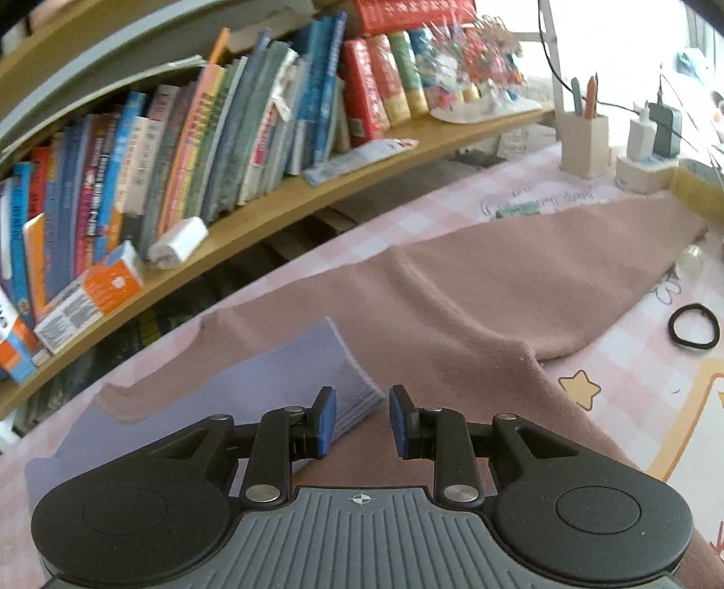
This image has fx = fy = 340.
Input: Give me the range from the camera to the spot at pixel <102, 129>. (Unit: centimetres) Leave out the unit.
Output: 22.1
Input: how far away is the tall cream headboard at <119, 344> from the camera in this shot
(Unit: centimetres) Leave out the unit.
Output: Tall cream headboard not visible.
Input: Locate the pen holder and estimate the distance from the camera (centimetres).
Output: <584, 139>, 27.9 centimeters
